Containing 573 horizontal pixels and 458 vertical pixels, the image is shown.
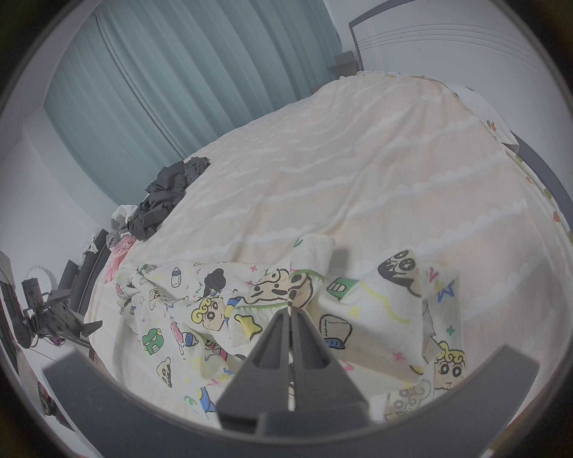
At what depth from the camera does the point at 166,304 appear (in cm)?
16.4

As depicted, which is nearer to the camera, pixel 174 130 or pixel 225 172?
pixel 225 172

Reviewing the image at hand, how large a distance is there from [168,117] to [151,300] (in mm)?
1687

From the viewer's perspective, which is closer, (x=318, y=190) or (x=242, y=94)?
(x=318, y=190)

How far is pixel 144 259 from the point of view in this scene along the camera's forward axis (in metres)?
0.359

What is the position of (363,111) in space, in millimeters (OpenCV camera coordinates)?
(163, -247, 254)

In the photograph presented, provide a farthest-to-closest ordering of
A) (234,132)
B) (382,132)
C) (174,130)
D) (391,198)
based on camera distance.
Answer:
(174,130)
(234,132)
(382,132)
(391,198)

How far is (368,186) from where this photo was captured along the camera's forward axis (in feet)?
0.624

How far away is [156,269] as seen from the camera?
0.241m

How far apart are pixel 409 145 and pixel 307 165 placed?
0.181 m

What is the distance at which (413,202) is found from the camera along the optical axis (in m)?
0.154

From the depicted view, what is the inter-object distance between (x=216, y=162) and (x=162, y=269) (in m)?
0.516

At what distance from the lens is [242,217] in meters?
0.272

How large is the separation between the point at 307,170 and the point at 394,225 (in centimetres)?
18.3

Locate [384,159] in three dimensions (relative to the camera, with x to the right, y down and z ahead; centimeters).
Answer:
(14.1, -10.0, 18.7)

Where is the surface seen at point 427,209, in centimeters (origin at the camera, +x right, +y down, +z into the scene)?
(16.8, -2.4, 14.2)

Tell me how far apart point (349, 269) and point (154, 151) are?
2032mm

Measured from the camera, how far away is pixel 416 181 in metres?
0.162

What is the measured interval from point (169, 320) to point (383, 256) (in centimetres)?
28.7

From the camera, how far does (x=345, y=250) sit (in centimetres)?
16.3

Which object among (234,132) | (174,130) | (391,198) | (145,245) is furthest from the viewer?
(174,130)

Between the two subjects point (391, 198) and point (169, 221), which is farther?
point (169, 221)

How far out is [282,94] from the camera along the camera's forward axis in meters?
1.050
